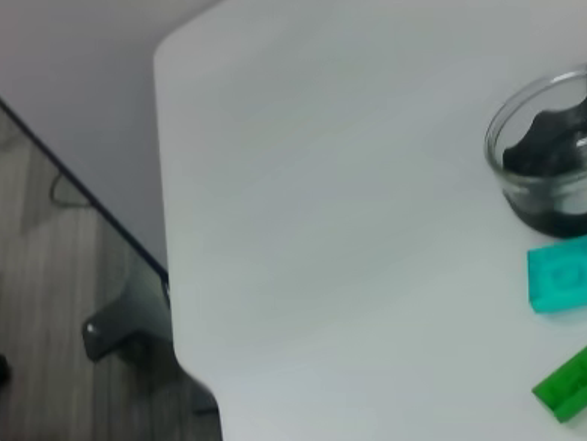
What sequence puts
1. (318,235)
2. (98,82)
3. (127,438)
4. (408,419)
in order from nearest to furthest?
1. (408,419)
2. (318,235)
3. (98,82)
4. (127,438)

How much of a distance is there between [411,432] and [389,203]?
0.487 ft

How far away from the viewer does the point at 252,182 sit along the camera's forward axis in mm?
581

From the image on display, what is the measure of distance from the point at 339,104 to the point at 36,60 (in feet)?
0.98

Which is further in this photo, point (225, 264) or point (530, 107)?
point (225, 264)

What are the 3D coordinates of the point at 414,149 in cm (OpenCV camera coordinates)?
(6.9, -4.1, 52.2)

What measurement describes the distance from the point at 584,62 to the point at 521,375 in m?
0.20

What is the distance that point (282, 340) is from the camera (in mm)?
476

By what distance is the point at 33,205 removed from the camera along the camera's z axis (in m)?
2.27

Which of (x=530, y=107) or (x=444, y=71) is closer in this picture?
(x=530, y=107)

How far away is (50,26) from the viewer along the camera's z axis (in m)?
0.75

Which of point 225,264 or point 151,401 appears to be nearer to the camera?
point 225,264

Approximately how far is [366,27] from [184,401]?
104.0 centimetres

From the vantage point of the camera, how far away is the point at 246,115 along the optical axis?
25.11 inches

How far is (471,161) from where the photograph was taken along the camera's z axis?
19.31 inches

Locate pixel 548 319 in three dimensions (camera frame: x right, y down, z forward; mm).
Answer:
(113, 44, 398)

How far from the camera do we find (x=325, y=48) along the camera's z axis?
641 millimetres

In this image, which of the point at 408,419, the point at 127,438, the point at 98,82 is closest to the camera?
the point at 408,419

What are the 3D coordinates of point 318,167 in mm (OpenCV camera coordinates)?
(15, -32, 557)

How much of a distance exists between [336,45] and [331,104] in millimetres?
64

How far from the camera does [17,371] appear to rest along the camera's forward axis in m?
1.86

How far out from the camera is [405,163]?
0.52 m

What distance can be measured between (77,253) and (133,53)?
1296mm
